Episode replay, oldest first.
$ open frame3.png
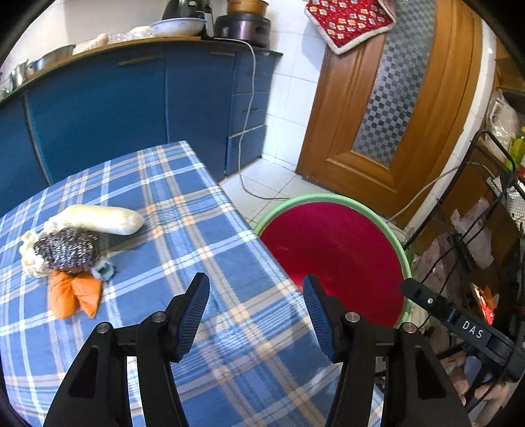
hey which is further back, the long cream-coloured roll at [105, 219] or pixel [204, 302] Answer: the long cream-coloured roll at [105, 219]
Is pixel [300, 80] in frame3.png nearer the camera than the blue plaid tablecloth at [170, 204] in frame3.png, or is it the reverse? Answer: the blue plaid tablecloth at [170, 204] in frame3.png
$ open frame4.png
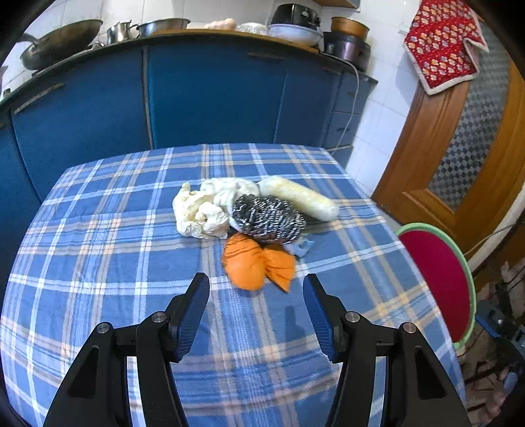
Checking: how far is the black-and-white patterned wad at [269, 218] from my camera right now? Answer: 0.165 m
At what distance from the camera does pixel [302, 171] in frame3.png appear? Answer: 1.281 m
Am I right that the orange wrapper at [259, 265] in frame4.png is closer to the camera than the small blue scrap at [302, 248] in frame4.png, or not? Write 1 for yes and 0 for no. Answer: 1
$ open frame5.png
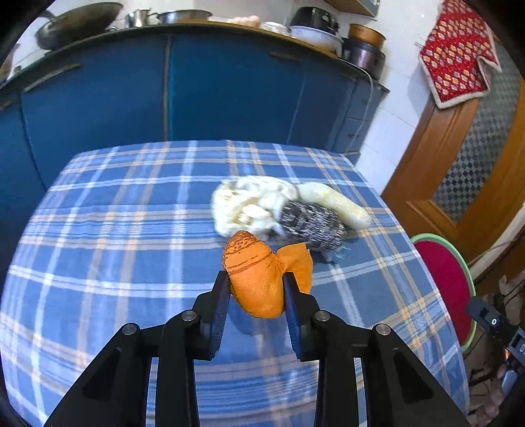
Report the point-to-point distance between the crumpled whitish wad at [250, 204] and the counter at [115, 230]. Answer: 0.145 m
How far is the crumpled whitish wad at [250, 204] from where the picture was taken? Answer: 0.167 m
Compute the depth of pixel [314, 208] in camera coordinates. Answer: 0.164 m
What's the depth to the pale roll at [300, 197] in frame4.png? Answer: 0.185 m
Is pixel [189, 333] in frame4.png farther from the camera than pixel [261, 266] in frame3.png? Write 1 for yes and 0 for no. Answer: 0
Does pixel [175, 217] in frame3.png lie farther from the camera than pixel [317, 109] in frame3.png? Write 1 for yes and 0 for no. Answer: 0
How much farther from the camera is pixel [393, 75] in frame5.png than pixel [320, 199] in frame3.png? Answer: 0.474 m
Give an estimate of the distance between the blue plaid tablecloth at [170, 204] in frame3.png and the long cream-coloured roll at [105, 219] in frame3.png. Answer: 0.092 m
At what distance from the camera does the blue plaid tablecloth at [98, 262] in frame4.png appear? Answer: 0.160 m
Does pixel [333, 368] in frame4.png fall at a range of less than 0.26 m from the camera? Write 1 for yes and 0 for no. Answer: 1
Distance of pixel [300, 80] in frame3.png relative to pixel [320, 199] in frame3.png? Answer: 1.051 m
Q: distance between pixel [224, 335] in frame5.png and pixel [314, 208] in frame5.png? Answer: 0.123 m
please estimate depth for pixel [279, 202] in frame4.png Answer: 0.172 m
